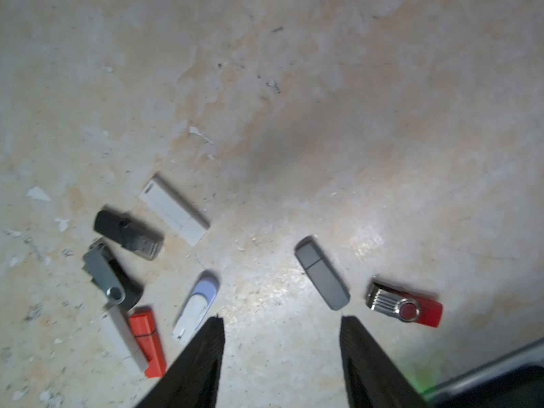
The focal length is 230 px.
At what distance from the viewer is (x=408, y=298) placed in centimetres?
17.5

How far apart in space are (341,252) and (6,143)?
0.29 meters

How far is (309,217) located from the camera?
0.587 ft

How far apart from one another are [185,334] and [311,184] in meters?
0.16

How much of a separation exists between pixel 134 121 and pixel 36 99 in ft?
0.27

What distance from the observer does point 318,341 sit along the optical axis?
0.641 feet

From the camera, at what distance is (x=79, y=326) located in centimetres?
21.0

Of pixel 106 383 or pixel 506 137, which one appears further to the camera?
pixel 106 383

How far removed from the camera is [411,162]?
0.17m

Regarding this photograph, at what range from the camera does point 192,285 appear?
195mm

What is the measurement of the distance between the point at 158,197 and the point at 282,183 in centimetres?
10.0

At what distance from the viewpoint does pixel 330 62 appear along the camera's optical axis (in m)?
0.16

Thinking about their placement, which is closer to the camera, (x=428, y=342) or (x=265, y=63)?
(x=265, y=63)

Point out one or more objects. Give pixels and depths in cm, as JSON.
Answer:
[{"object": "red swivel drive", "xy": [404, 307], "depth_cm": 17.6}, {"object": "grey drive", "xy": [321, 272], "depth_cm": 17.7}, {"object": "white-and-lilac drive", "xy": [198, 306], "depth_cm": 18.8}]

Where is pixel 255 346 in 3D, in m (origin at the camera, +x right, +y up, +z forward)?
(-0.014, -0.115, 0.200)

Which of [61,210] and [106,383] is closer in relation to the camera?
[61,210]

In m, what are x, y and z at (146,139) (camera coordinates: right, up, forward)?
(-0.099, 0.048, 0.177)

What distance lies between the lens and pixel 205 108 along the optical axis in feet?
0.56
